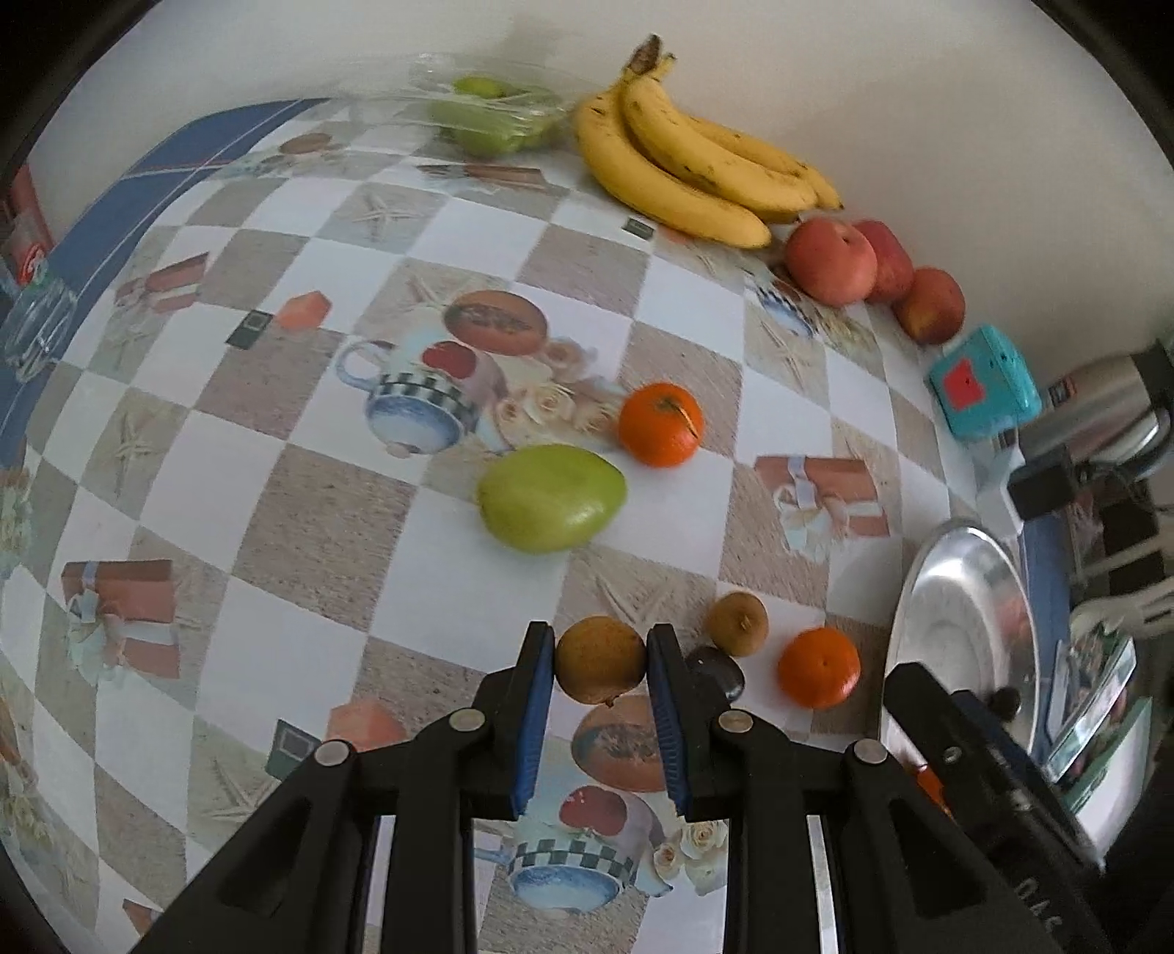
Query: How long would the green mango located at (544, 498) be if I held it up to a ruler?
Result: Approximately 5.3 cm.
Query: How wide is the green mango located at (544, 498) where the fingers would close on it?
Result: Approximately 3.7 cm.
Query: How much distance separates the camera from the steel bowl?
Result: Approximately 23.9 cm.
